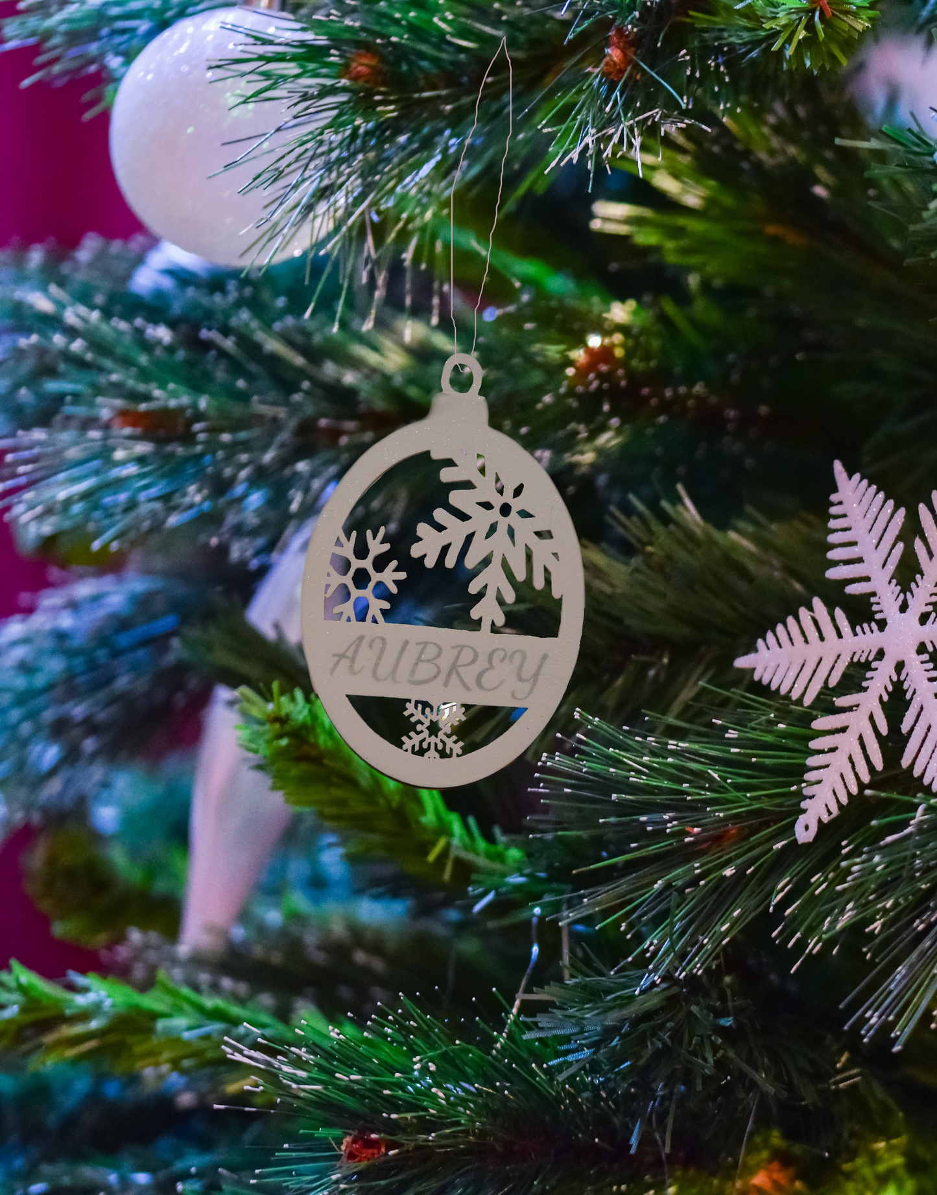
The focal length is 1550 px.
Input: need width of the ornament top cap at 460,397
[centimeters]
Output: 1.1 centimeters
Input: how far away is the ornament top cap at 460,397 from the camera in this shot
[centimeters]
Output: 36.7 centimeters
